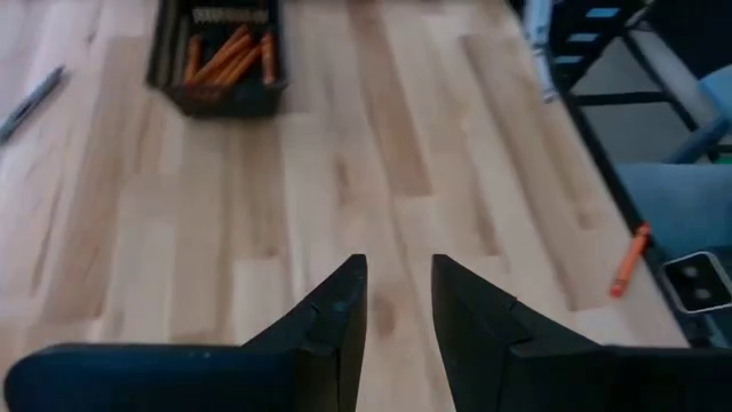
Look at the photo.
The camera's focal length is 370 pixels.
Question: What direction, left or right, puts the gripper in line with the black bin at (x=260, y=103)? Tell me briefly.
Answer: The black bin at (x=260, y=103)? left.

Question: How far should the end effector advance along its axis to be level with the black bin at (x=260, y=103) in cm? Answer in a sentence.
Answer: It's 24.7 centimetres.

